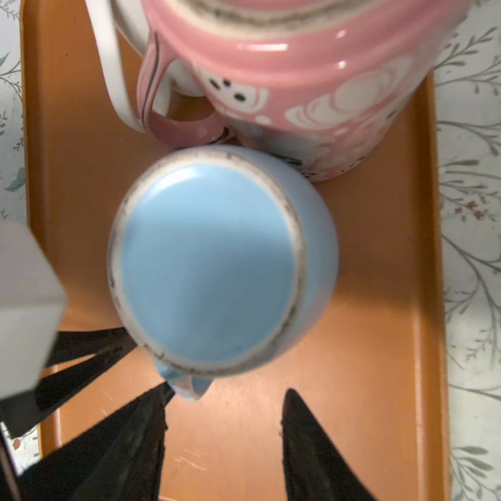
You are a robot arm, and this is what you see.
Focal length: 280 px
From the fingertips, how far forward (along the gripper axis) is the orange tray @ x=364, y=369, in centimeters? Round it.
To be level with the orange tray @ x=364, y=369, the gripper must still advance 5 cm.
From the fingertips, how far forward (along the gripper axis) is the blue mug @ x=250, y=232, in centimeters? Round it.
To be level with the blue mug @ x=250, y=232, the gripper must still advance 1 cm.
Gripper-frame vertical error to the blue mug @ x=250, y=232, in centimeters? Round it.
The up/down offset of the blue mug @ x=250, y=232 from the tool axis, in the end effector's frame, is 6 cm up.
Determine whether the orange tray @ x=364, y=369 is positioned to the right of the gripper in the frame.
Yes
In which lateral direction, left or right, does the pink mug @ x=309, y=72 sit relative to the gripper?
Relative to the end effector, the pink mug @ x=309, y=72 falls on the right.
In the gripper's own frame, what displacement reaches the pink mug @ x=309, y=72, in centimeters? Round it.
In the end effector's own frame, reaching the pink mug @ x=309, y=72 takes a move of 2 cm to the right, 9 cm up and 1 cm forward.
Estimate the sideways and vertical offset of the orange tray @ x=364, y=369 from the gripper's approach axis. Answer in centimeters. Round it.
Aligning the claw with the orange tray @ x=364, y=369 in the tool frame takes 8 cm to the right and 4 cm down.
